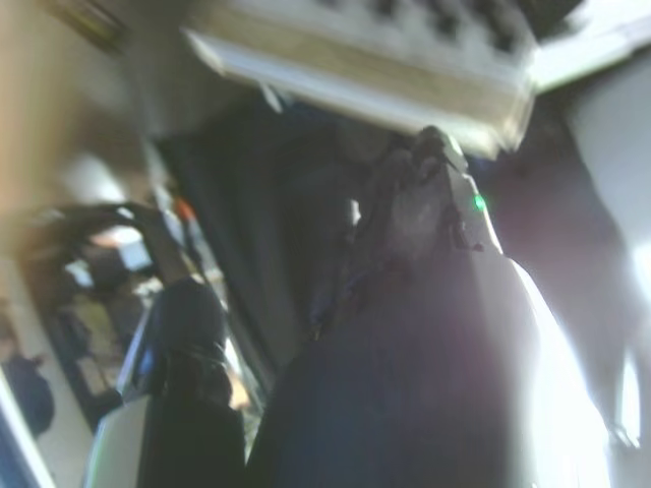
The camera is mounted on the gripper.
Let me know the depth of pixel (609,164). roughly 406 mm
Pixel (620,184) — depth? roughly 398 mm
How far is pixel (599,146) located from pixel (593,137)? roughly 15 mm
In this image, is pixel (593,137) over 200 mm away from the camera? yep
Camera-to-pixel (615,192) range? roughly 406 mm
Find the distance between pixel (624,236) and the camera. roughly 410 mm
